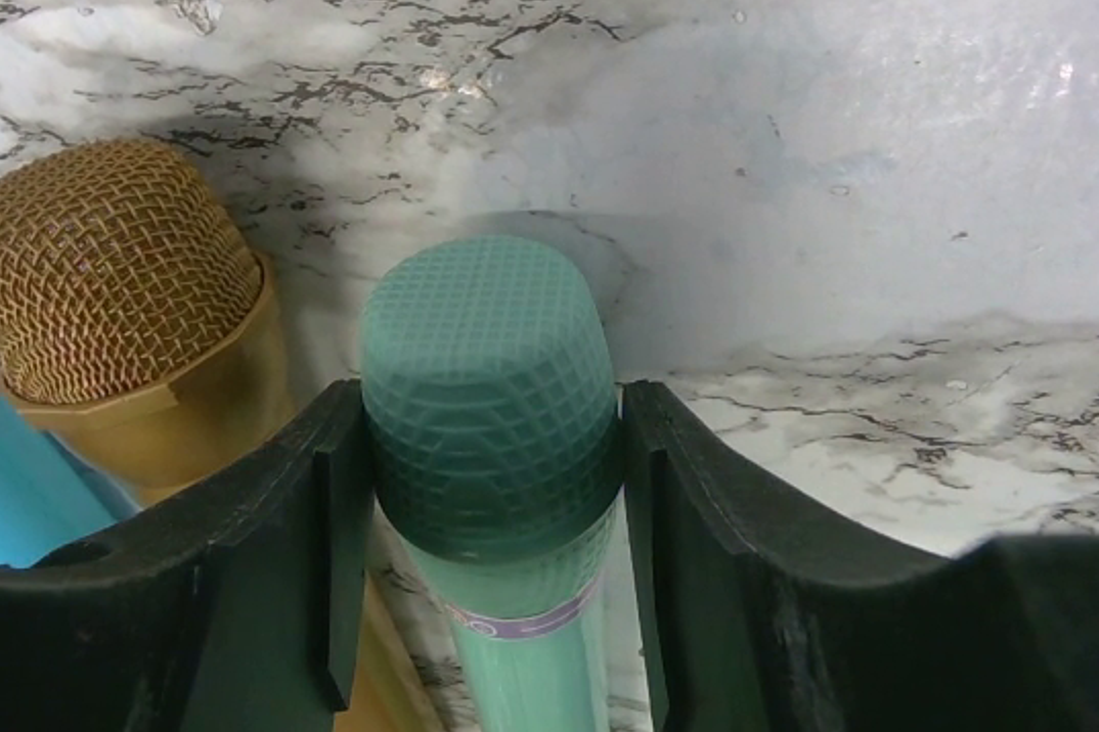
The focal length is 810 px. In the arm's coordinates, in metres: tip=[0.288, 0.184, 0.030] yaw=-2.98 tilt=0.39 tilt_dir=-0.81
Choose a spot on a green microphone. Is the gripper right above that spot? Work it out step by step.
Green microphone: at (484, 356)
Going straight down, the gripper lands at: (504, 400)
Gap right in the image ~ 0.002 m
Gap up in the image ~ 0.023 m
Image right, in the arm's axes = (cos(yaw), sin(yaw)) = (cos(-2.98), sin(-2.98)) = (-0.987, -0.161)
Image up, in the arm's axes = (-sin(yaw), cos(yaw)) = (0.161, -0.987)
Move = gap right * image right + gap up * image up = 0.002 * (-0.987, -0.161) + 0.023 * (0.161, -0.987) = (0.002, -0.023) m
Target = tip + move = (0.288, 0.184) + (0.002, -0.023) = (0.290, 0.161) m
Distance to move = sqrt(0.002**2 + (-0.023)**2) = 0.023 m
Lined up (within 0.02 m)? 0.023 >= 0.02, so no
